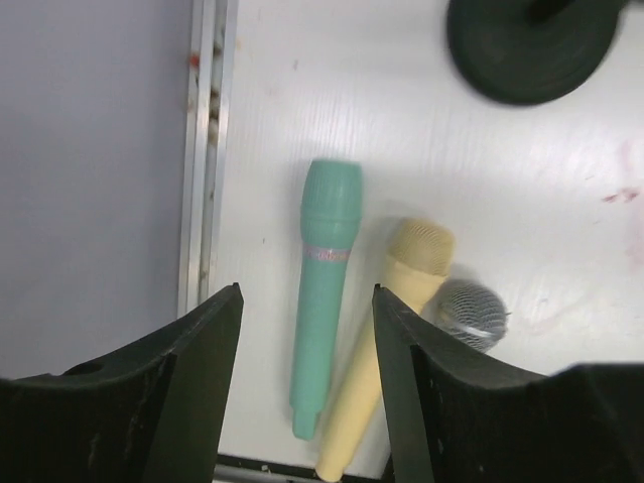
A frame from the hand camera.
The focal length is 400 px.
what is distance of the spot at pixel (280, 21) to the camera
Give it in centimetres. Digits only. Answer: 29.2
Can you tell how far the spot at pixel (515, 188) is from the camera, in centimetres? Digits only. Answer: 30.0
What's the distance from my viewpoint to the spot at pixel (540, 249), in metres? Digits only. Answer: 0.307
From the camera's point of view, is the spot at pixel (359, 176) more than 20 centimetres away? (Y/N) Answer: Y
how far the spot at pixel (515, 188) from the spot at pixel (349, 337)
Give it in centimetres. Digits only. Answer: 17.8
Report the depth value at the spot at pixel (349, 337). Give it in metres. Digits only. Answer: 0.334
